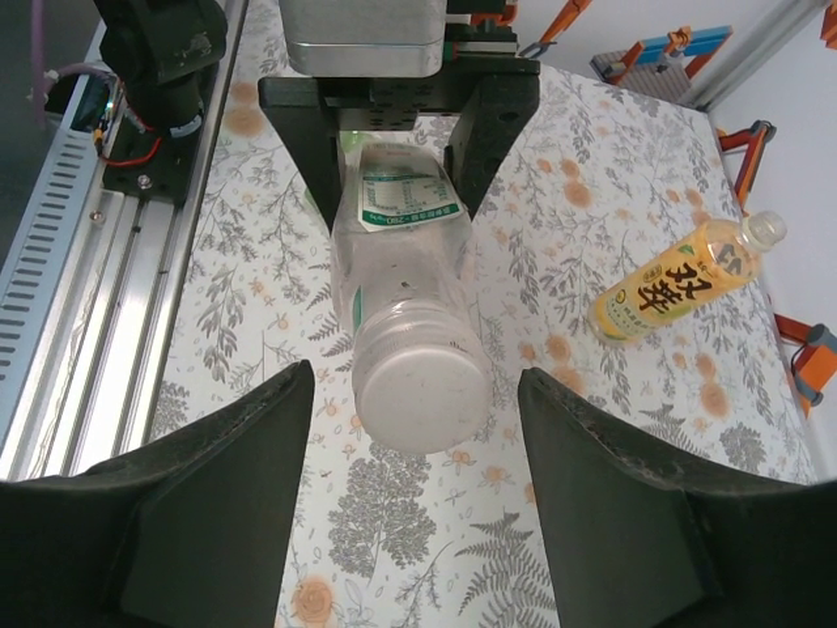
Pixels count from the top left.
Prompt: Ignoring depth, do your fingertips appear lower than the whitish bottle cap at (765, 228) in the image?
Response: yes

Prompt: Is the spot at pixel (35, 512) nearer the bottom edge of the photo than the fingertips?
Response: yes

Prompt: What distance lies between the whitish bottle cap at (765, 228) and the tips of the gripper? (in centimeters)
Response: 38.5 cm

